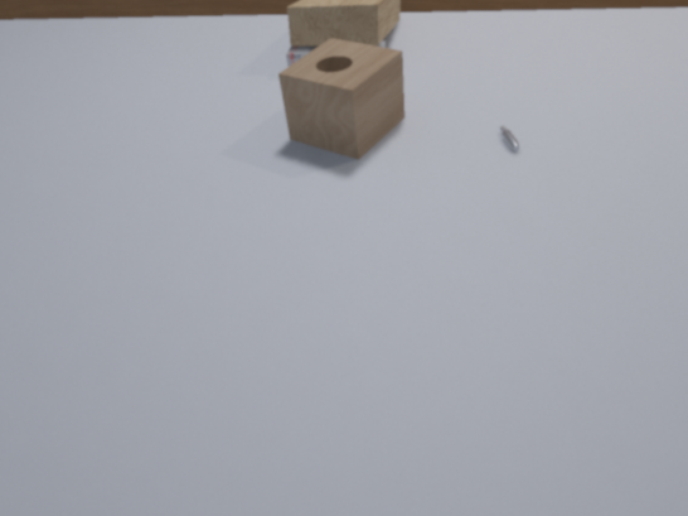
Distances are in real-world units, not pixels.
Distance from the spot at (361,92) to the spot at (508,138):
14.3 centimeters
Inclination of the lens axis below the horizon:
42 degrees
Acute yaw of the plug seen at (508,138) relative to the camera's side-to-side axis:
82 degrees
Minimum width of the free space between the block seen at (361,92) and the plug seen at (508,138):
9.7 centimeters
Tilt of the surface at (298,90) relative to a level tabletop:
90 degrees
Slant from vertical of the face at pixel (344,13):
12 degrees
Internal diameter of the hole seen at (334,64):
3.5 centimeters
